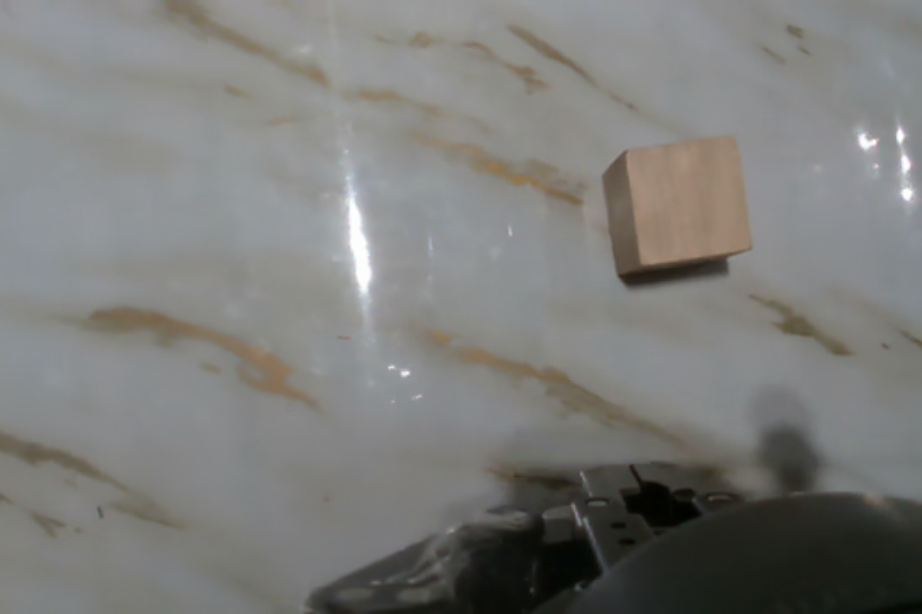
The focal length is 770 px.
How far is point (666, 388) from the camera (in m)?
0.372
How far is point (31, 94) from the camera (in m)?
0.356
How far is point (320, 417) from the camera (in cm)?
35.9
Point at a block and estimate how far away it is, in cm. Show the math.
Position in the image: (675, 185)
Edge pixels: (667, 145), (684, 264)
Apparent size = √((684 − 667)² + (264 − 145)²) = 120 px
Physical size ≈ 5.1 cm
Depth = focal length × physical size / apparent size = 770 × 5.1 / 120 = 32.7 cm
